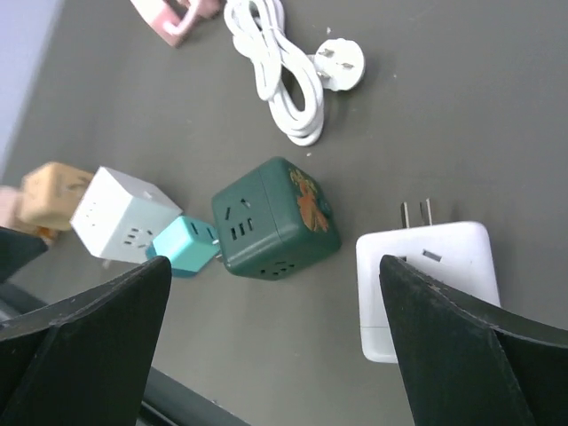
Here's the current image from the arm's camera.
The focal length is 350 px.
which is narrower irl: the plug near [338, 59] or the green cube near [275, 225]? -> plug
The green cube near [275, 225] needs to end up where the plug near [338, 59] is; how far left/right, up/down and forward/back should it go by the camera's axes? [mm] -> right 42 / up 111 / forward 40
